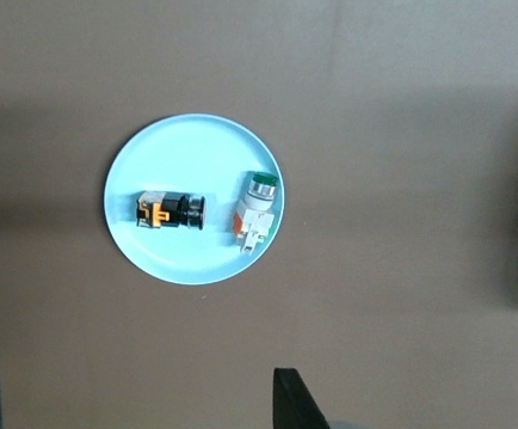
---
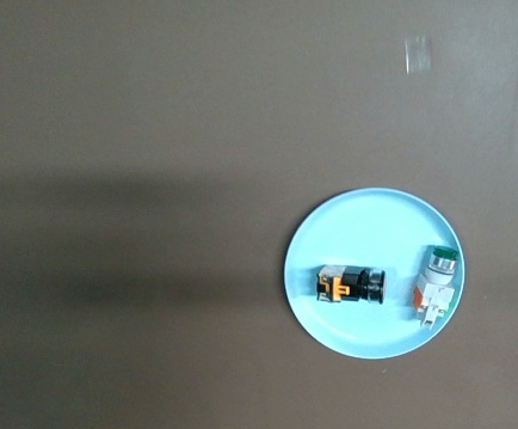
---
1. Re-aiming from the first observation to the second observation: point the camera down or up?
up
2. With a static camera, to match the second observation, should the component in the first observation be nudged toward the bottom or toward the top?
toward the bottom
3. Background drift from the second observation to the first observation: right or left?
left
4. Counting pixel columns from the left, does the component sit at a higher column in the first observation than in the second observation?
no
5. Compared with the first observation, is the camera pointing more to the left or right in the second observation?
left
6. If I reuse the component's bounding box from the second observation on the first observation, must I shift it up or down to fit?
up
